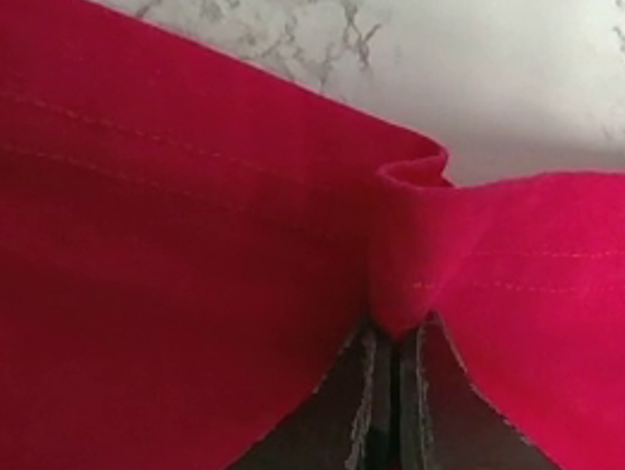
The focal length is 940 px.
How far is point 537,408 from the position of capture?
0.165m

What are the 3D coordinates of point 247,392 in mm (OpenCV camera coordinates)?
(-10, 24, 146)

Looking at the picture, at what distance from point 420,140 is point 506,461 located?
71 mm

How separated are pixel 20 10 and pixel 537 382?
0.103 meters

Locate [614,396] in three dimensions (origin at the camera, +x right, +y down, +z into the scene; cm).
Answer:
(5.6, 3.0, 17.0)

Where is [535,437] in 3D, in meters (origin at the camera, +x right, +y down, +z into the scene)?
(0.040, 0.036, 0.166)

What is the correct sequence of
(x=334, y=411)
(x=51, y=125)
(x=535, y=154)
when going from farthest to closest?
1. (x=535, y=154)
2. (x=51, y=125)
3. (x=334, y=411)

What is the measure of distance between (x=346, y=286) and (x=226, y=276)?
0.063 ft

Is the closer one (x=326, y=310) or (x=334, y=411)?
(x=334, y=411)

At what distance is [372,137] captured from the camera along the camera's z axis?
14.5cm

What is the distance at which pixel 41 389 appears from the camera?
137mm

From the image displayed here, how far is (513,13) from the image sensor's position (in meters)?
0.154

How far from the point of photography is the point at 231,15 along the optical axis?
0.139 m

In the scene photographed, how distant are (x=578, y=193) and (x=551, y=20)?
30 millimetres

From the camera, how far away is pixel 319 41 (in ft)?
0.472

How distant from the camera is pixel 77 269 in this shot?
0.446ft

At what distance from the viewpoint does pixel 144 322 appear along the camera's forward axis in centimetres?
14.0

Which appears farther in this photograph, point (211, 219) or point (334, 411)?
point (211, 219)

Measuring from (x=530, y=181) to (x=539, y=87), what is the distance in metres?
0.017

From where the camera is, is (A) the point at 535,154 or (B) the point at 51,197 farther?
(A) the point at 535,154

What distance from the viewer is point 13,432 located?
137 millimetres

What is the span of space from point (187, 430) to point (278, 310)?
2.2 centimetres

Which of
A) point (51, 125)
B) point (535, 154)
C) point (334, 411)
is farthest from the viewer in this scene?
point (535, 154)
